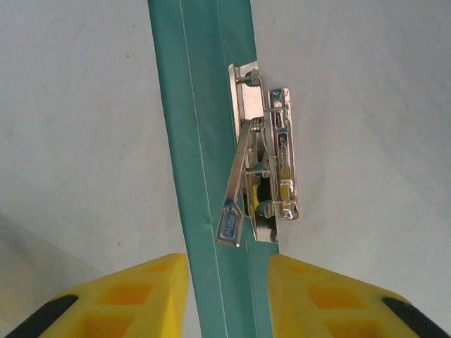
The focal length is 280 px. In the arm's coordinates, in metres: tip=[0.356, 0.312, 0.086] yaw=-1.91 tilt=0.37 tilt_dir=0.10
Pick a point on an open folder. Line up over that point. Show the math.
Open folder: pixel (205, 141)
Going straight down, the gripper lands at: (244, 218)
Error right in the image ≈ -0.023 m
Error up in the image ≈ 0.041 m
Image right, in the arm's axes = (cos(yaw), sin(yaw)) = (cos(-1.91), sin(-1.91)) = (-0.333, -0.943)
Image up, in the arm's axes = (-sin(yaw), cos(yaw)) = (0.943, -0.333)
Move = error right × image right + error up × image up = -0.023 × (-0.333, -0.943) + 0.041 × (0.943, -0.333) = (0.046, 0.008) m
Target = tip + move = (0.356, 0.312) + (0.046, 0.008) = (0.402, 0.320) m
Length of the move = √(0.046² + 0.008²) = 0.047 m
Lined up already (within 0.02 m)? 0.047 ≥ 0.02, so no
